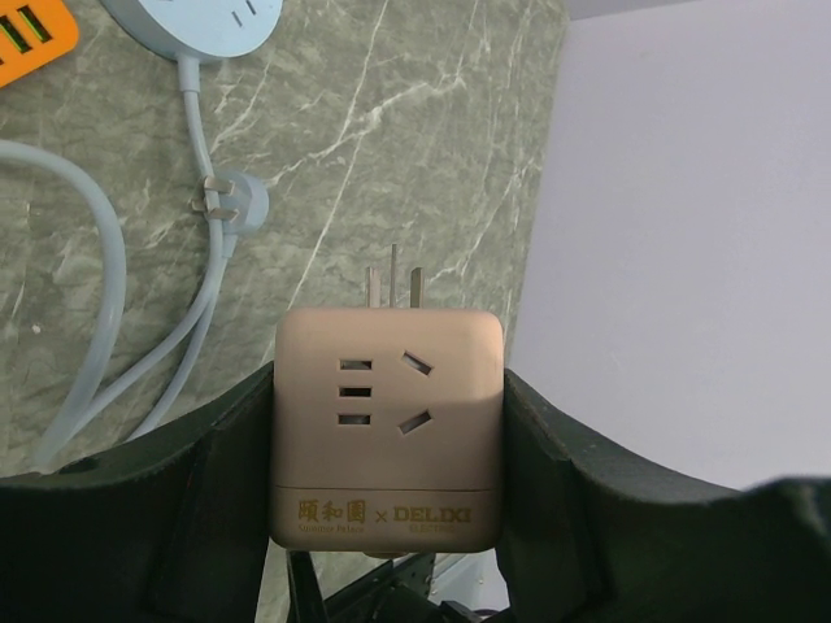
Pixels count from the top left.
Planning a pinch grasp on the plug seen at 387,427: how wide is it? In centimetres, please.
About 5.3 centimetres, judging by the image.
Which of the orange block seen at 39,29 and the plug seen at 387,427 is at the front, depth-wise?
That would be the plug.
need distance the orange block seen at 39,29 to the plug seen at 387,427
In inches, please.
I'd say 8.6 inches.
